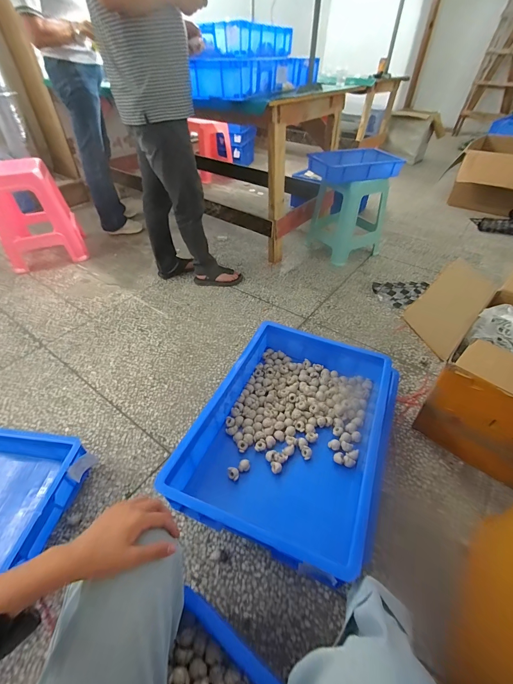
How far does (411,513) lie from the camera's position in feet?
2.521

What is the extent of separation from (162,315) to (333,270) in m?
0.893

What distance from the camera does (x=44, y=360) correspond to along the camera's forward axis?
3.765 ft

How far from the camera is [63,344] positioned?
1.213m

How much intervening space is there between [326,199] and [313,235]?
215mm

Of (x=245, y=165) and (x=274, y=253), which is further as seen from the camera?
(x=245, y=165)

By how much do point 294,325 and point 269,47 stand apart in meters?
1.346

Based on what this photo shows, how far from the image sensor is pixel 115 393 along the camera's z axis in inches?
40.75

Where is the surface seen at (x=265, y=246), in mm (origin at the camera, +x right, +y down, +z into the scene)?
(49, -555, 1730)

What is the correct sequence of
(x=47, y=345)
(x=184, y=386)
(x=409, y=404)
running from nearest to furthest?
(x=409, y=404) → (x=184, y=386) → (x=47, y=345)

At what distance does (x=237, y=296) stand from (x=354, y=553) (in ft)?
3.716

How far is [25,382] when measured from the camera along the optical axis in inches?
42.17

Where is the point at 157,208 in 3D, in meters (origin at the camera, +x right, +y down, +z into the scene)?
(-0.458, -0.618, 1.379)

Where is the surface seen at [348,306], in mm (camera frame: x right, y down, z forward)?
(420, -163, 1360)

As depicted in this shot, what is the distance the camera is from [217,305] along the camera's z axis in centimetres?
140.3

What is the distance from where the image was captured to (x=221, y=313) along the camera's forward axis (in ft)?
4.485

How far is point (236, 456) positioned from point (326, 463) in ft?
0.755

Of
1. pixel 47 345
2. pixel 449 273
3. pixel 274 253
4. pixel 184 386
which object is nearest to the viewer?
pixel 449 273

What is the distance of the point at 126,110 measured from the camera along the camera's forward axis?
1043mm

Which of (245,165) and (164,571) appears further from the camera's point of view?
(245,165)

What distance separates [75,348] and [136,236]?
934 mm

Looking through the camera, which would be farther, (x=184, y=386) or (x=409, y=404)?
(x=184, y=386)

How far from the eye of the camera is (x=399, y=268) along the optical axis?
1.559 m
